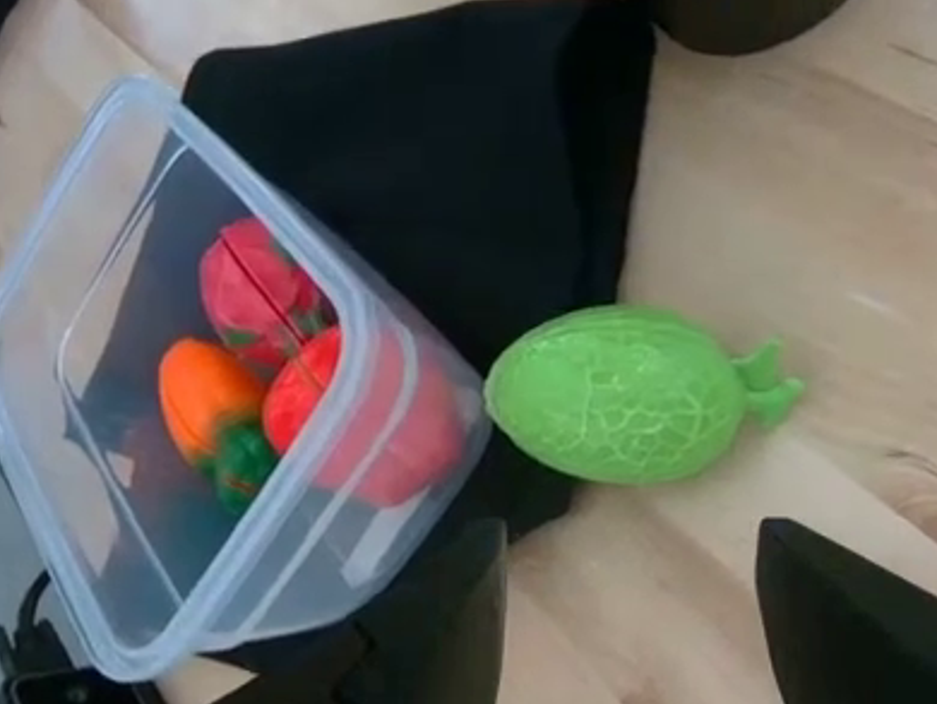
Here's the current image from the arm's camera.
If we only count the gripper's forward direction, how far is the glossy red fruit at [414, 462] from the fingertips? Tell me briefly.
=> It's 10.8cm.
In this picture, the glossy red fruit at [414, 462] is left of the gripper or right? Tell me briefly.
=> Left, as far as I can tell.
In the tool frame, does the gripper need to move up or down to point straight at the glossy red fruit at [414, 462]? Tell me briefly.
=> Go down.
